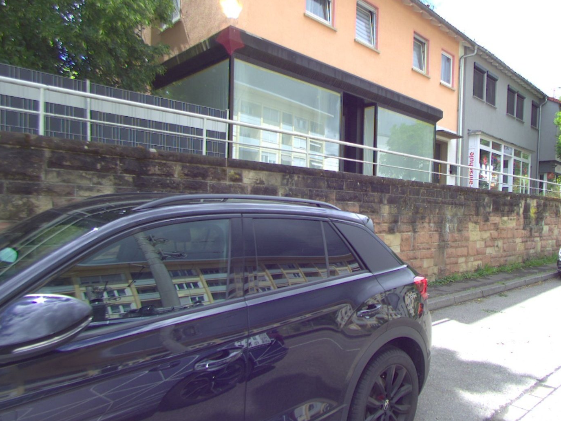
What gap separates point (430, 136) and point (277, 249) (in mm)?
11741

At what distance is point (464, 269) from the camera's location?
8.18 metres

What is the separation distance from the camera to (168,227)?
5.82 ft

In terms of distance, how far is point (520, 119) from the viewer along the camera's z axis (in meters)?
20.0

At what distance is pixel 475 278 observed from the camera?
794 centimetres

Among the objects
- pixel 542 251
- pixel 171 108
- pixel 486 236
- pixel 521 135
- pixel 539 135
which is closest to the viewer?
pixel 171 108

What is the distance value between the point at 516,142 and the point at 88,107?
18449mm

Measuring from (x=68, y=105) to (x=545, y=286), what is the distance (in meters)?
9.26

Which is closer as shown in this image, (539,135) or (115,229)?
(115,229)

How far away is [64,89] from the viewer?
3.83 m

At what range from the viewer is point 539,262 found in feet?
34.4

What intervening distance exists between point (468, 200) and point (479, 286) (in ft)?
6.08

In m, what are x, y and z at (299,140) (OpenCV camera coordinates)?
(0.51, -1.73, 10.34)

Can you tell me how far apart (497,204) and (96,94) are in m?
8.43

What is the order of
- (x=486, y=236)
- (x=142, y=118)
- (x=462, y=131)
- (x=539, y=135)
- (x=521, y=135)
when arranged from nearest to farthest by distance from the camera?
(x=142, y=118)
(x=486, y=236)
(x=462, y=131)
(x=521, y=135)
(x=539, y=135)

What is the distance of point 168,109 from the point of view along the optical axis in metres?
4.44

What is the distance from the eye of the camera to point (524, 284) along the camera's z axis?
7863 mm

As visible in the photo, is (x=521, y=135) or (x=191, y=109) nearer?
(x=191, y=109)

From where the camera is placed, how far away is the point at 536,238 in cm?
1063

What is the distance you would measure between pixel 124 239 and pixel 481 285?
7.17 m

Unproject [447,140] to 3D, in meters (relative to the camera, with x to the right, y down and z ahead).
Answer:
(6.37, -2.56, 15.16)

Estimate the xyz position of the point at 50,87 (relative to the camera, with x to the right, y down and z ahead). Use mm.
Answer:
(-2045, -1053, 3772)

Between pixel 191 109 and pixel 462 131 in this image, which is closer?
pixel 191 109
